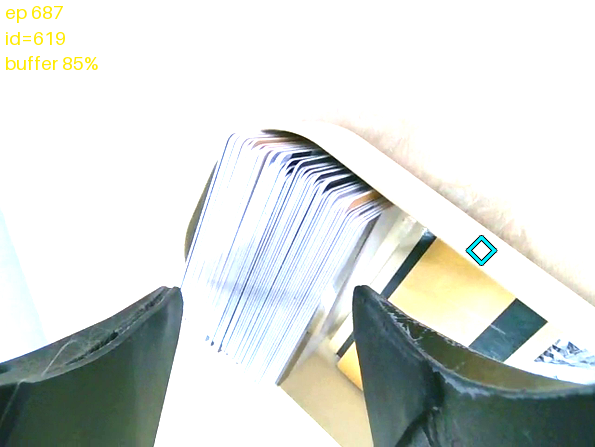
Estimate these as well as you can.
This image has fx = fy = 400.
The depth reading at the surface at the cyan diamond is 127 mm.
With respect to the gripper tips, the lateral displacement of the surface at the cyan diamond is 70 mm right.
